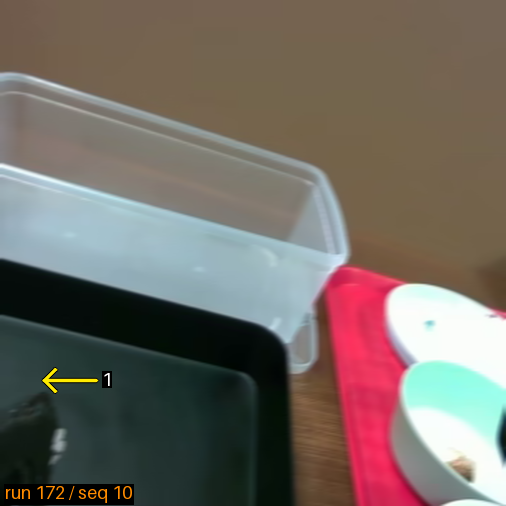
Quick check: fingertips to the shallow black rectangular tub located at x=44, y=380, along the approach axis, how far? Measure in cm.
roughly 14.7 centimetres

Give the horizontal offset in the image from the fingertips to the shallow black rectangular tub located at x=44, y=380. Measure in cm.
left 14.8 centimetres

